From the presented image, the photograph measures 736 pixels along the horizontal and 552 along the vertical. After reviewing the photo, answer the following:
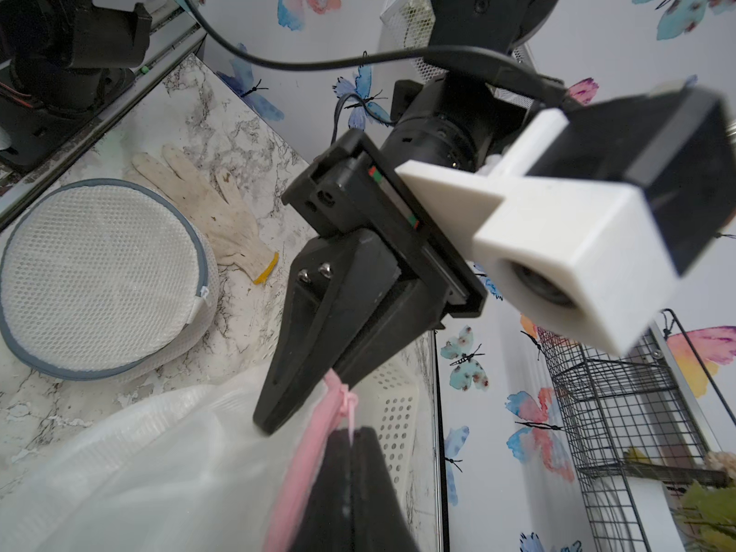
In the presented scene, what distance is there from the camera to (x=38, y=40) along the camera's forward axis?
22.6 cm

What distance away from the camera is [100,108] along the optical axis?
34.2cm

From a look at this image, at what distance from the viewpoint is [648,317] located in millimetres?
63

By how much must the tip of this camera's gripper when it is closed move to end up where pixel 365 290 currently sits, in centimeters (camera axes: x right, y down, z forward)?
(0.6, -4.5, 1.5)

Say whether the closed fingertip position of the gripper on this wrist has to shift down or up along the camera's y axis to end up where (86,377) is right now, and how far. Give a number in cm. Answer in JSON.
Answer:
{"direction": "down", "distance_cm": 2.6}

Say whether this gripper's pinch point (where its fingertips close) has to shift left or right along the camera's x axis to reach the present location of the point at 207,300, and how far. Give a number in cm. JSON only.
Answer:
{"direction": "left", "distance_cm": 13.9}

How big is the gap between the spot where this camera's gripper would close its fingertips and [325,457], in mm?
16

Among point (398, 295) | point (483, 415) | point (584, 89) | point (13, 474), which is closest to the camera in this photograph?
point (398, 295)

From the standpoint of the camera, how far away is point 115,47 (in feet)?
0.837

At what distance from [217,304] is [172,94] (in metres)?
0.307

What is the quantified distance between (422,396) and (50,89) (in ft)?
2.322

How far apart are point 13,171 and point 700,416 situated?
2.745 feet

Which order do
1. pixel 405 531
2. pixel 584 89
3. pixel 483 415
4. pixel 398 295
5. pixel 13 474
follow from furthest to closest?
pixel 483 415
pixel 584 89
pixel 13 474
pixel 398 295
pixel 405 531

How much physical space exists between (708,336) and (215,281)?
698mm

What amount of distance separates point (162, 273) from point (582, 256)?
30.6 cm

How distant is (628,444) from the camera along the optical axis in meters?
0.490

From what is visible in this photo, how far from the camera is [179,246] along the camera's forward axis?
0.871 feet

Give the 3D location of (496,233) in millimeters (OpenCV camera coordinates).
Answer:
(28, -9, 71)

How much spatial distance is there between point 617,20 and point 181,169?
68.6 cm

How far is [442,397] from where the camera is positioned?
0.741 metres

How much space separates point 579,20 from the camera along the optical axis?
0.507 meters

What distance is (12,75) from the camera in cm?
26.8

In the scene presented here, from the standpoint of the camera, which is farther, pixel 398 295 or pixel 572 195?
pixel 398 295

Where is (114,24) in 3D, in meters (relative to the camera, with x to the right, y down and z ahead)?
(-0.216, -0.199, 0.243)

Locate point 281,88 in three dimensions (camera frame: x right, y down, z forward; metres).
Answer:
(-0.174, -0.347, 0.596)

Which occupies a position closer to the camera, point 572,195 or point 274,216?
point 572,195

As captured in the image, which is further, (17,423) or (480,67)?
(17,423)
